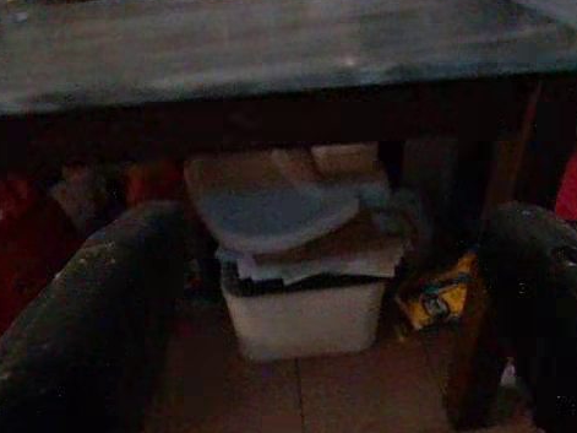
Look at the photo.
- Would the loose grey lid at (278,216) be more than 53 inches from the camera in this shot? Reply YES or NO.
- NO
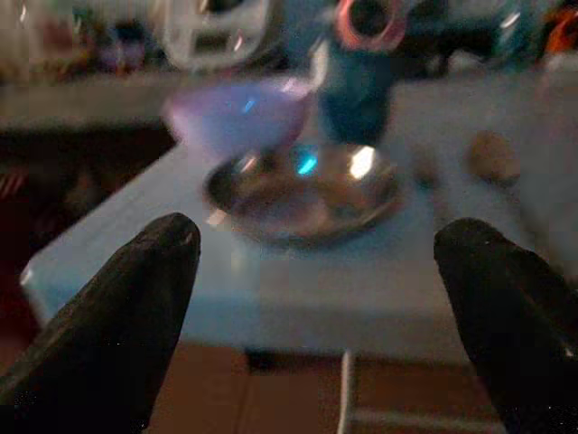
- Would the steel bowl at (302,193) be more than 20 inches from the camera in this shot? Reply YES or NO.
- NO
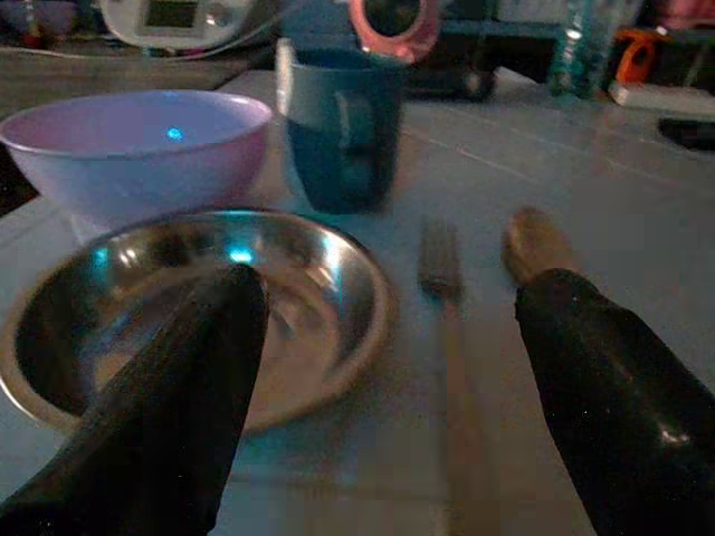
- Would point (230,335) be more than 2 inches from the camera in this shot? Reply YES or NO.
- YES
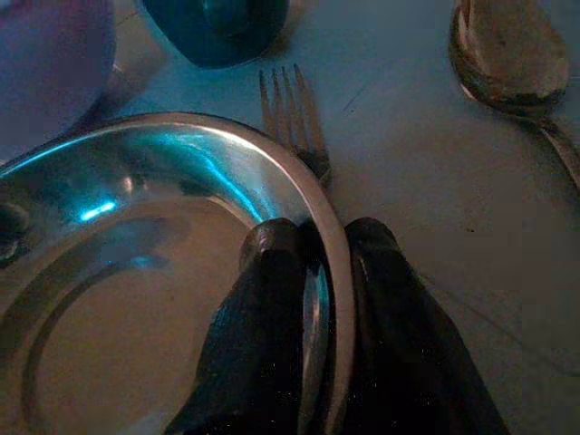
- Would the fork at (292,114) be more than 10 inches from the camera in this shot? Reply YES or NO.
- NO
